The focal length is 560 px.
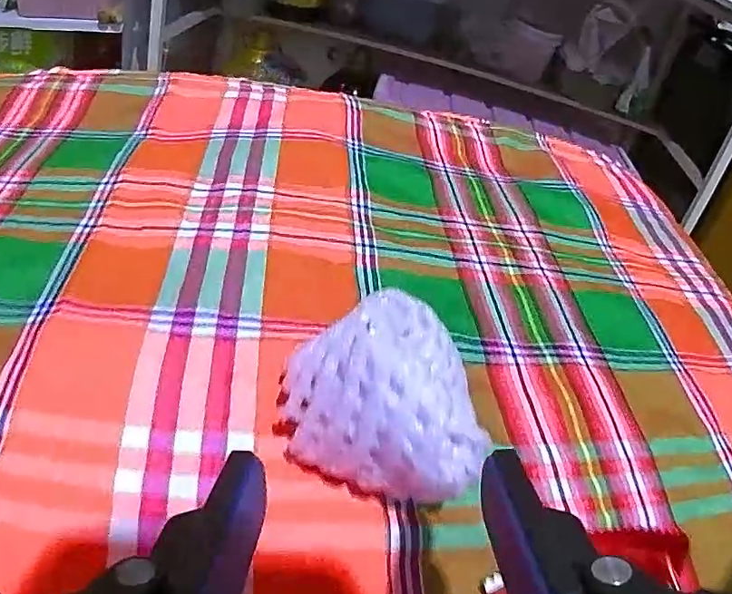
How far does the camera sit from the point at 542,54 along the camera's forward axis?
103.6 cm

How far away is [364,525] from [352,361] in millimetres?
56

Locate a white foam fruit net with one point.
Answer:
[384,397]

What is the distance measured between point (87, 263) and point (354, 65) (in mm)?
1044

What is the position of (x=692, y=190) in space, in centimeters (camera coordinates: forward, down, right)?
(91.9, -20.8, 61.9)

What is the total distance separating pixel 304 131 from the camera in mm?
342

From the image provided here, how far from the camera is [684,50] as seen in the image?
3.420 feet

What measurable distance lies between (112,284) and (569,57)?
109.4cm

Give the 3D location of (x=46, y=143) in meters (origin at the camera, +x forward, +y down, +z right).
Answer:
(0.291, -0.095, -0.195)

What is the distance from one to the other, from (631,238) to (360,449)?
0.947 ft

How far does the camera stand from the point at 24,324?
18.8cm

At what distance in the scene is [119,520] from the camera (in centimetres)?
14.2

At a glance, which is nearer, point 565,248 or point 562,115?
point 565,248

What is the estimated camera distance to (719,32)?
101.1 centimetres

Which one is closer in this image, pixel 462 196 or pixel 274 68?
pixel 462 196

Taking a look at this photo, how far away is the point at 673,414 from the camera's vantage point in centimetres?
22.8

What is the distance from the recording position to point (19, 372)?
17.0 cm
